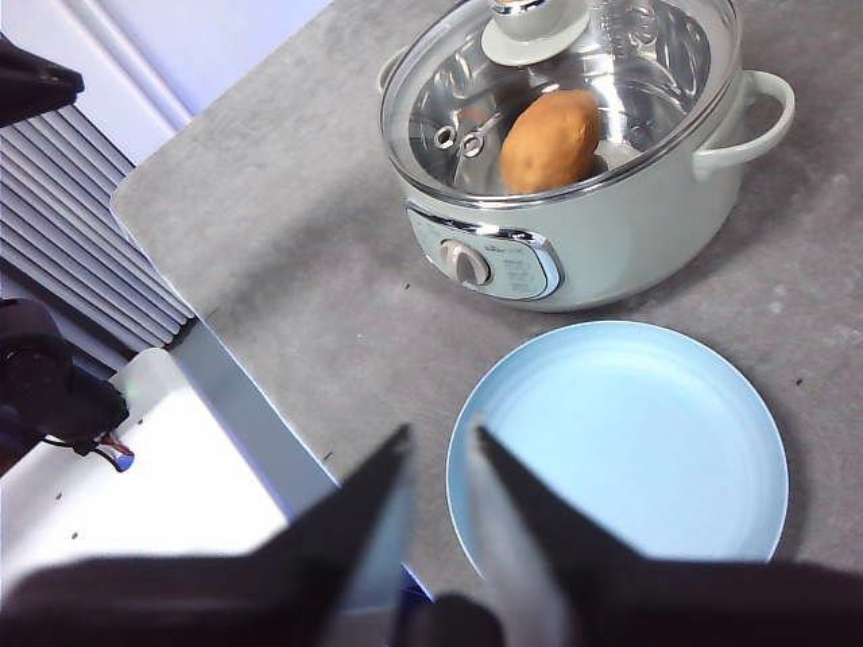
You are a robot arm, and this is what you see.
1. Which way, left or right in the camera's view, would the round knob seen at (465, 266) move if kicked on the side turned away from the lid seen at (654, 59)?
Right.
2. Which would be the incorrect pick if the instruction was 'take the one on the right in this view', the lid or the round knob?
The round knob.
